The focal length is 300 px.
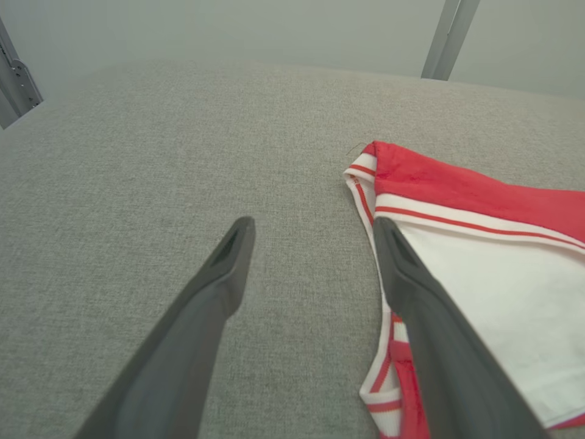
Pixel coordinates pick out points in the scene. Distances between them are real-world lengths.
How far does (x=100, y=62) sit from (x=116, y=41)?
0.228ft

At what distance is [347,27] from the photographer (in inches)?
24.62

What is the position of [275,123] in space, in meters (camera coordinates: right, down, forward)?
(-0.016, -0.089, 0.273)

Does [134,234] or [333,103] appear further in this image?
[333,103]

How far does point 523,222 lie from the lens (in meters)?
0.173

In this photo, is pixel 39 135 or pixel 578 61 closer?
pixel 39 135

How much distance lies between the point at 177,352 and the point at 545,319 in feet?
0.584

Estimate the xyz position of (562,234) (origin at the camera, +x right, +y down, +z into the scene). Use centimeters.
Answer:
(16.4, 0.9, 16.9)

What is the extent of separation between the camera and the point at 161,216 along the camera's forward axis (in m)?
0.195

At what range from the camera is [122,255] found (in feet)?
0.577

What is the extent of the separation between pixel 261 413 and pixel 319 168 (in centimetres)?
16.3

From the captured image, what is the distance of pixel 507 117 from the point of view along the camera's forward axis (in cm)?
31.6

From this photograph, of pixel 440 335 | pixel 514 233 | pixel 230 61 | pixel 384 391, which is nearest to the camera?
pixel 440 335

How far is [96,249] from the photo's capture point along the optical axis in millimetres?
178

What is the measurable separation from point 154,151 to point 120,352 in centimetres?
15.4

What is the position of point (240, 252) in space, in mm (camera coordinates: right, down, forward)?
(-15, 10, 88)

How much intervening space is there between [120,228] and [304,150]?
0.479 feet

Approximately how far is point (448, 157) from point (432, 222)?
10.7 cm

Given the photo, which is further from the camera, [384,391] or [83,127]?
[83,127]

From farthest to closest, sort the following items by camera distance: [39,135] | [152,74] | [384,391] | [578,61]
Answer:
[578,61] → [152,74] → [39,135] → [384,391]

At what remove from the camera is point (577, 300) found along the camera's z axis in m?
0.147

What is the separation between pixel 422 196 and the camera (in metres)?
0.183

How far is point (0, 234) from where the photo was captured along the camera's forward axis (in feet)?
0.602
